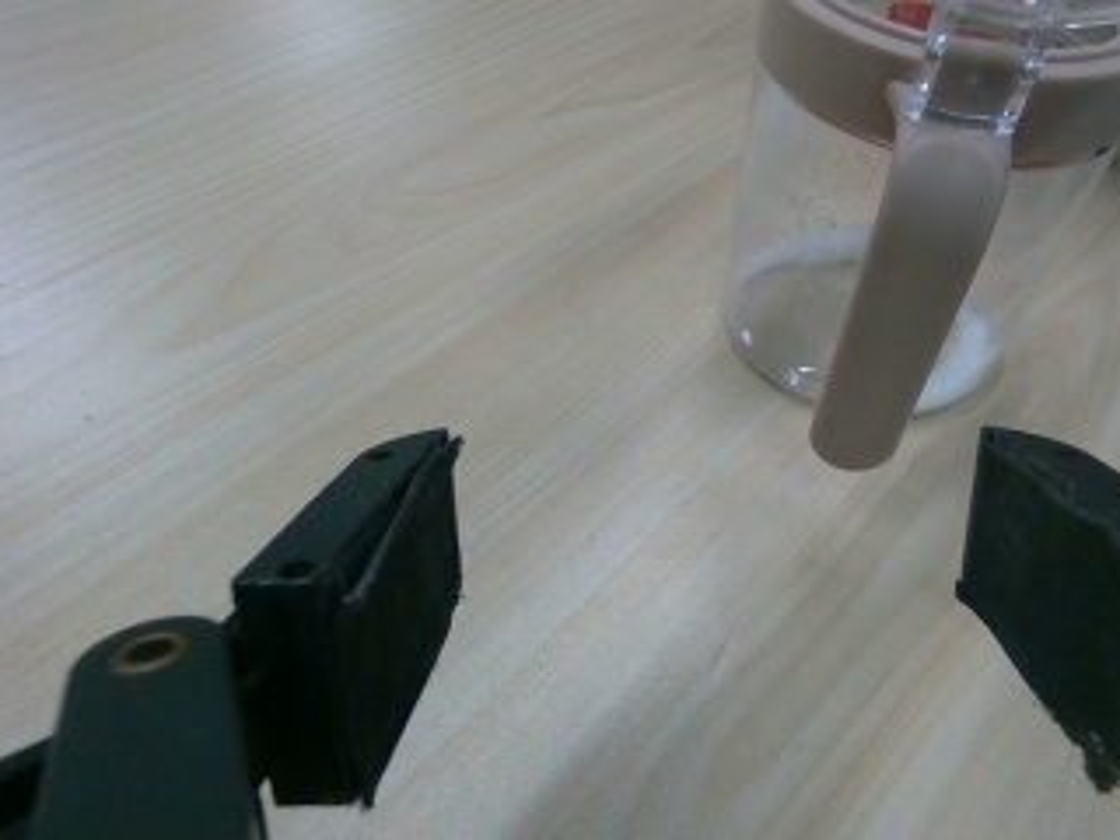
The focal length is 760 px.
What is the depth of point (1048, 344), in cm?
22.1
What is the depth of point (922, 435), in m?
0.196
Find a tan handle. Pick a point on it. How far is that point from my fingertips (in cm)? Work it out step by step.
Where the fingertips would meet: at (719, 470), depth ≈ 11.4 cm
Tan handle: at (950, 162), depth ≈ 11.8 cm
Forward = object depth − fingertip depth = 11.8 − 11.4 = 0.4 cm
Right of the fingertips ≈ 3.6 cm
Down from the fingertips ≈ -4.8 cm
Total distance = √(forward² + right² + down²) = √(0.4² + 3.6² + (-4.8)²) = 6.0 cm
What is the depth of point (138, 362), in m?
0.197
